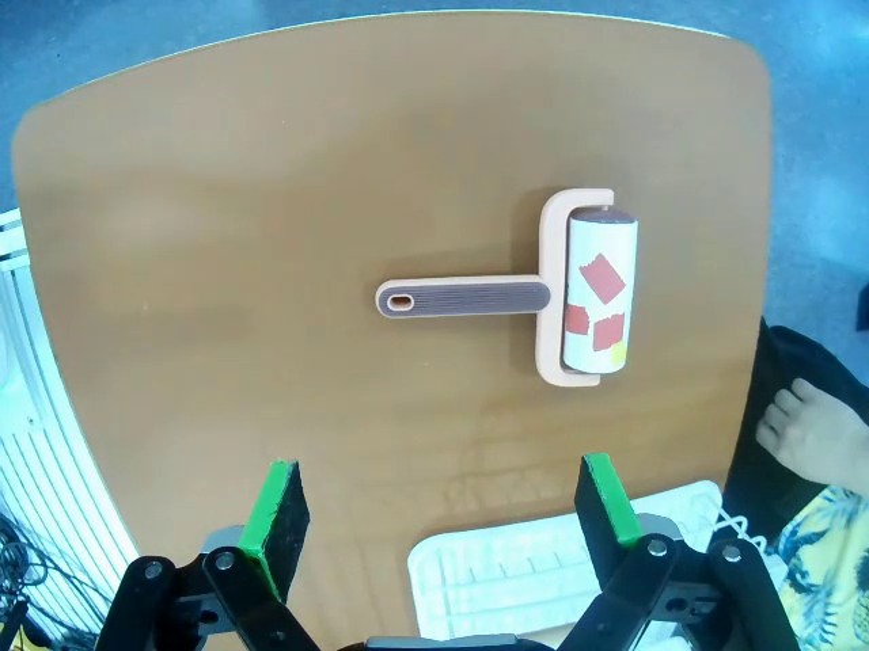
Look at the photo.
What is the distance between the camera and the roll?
Depth: 29.8cm.
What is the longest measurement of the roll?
It's 11.0cm long.
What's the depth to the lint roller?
I'd say 31.3cm.
